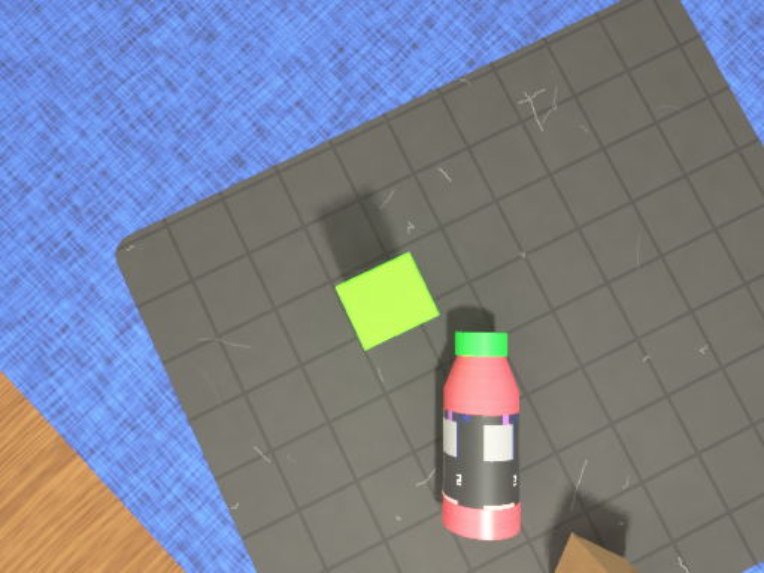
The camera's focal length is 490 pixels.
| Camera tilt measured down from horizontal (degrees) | 85 |
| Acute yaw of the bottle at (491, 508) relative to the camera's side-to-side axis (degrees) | 89 |
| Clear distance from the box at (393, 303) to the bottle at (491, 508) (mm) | 21 |
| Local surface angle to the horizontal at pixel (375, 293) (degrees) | 0 |
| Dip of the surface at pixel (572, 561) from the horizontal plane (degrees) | 90 |
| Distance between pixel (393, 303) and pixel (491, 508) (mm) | 134 |
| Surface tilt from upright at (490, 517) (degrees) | 88 |
